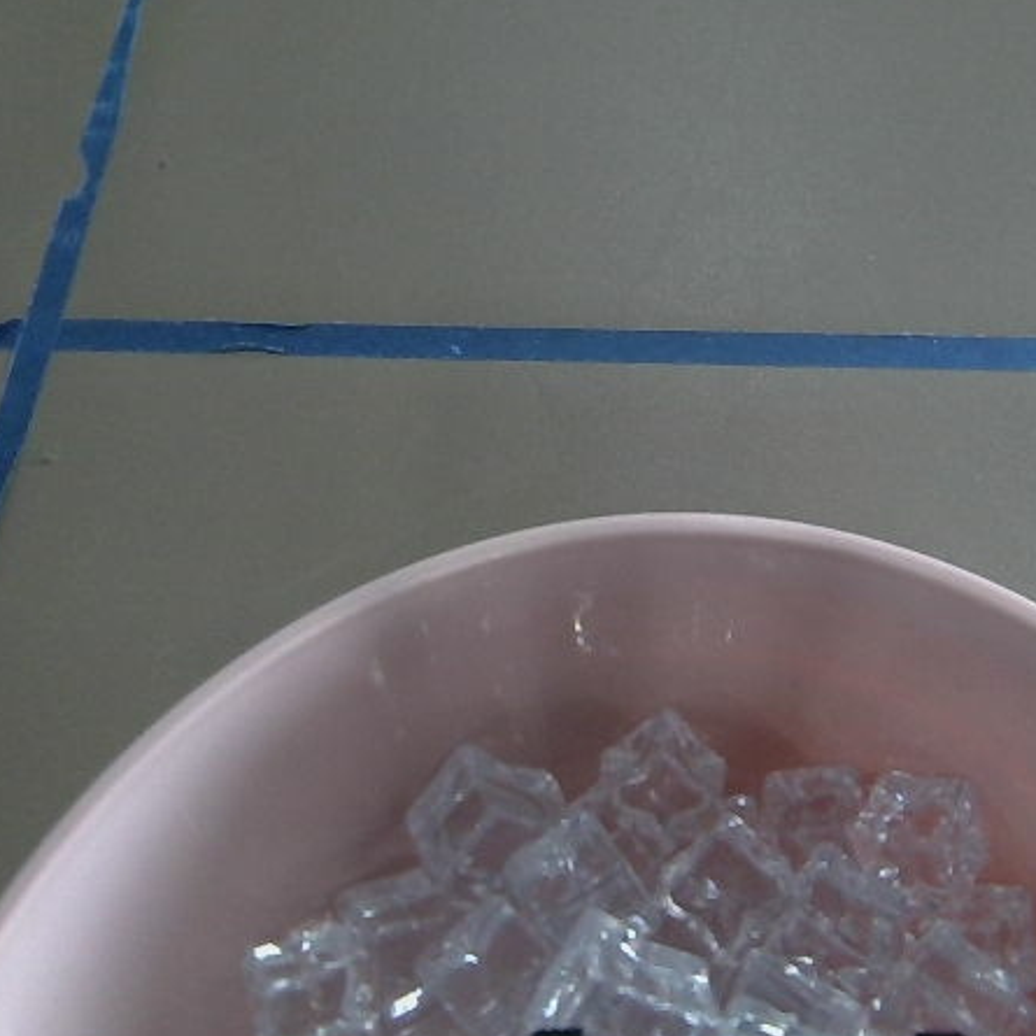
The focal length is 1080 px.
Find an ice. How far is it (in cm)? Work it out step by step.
Pixel: (485, 804)
Edges: (422, 861), (525, 769)
Size in the image = √((525 - 422)² + (861 - 769)²) = 138 px
Real size ≈ 2.4 cm
Depth = focal length × real size / size in the image = 1080 × 2.4 / 138 = 18.8 cm
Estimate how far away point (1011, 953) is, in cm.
19.3
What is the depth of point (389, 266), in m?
0.300
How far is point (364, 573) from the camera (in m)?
0.265
